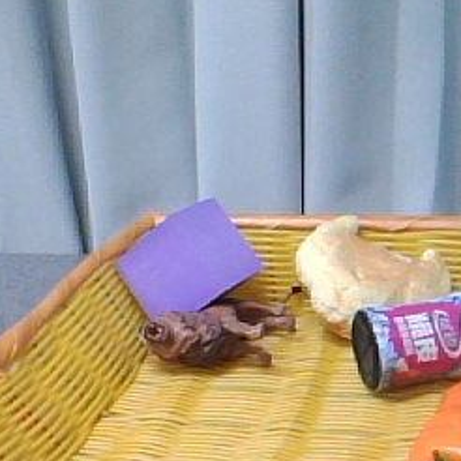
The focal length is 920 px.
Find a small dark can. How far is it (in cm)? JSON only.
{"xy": [458, 334], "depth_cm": 50.3}
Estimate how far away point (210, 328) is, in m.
0.553
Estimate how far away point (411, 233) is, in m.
0.611
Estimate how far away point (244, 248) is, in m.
0.605
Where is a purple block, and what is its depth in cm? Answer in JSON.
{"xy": [195, 253], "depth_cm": 58.2}
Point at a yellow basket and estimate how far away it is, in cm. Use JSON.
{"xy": [42, 446], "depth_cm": 47.3}
